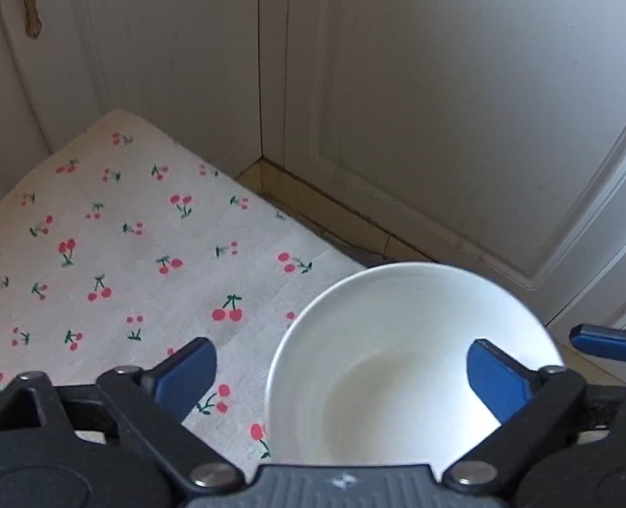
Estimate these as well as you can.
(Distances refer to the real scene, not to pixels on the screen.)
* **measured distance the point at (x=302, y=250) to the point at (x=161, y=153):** 11.6 centimeters
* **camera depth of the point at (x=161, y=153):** 26.8 centimeters
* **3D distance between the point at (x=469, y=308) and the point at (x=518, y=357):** 2.8 centimeters
